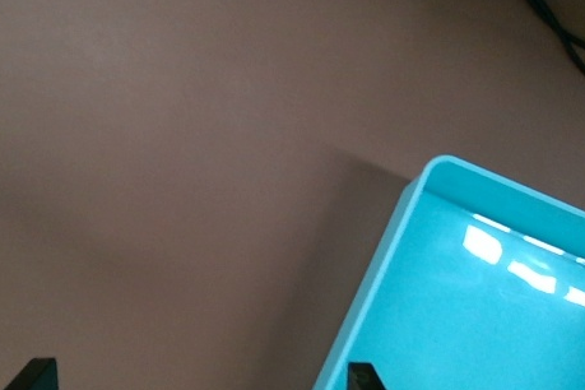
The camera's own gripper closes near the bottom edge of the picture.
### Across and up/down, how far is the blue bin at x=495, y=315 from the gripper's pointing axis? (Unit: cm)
right 22.4 centimeters and down 6.8 centimeters

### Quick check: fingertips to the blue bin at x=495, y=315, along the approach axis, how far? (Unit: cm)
approximately 23.1 centimeters

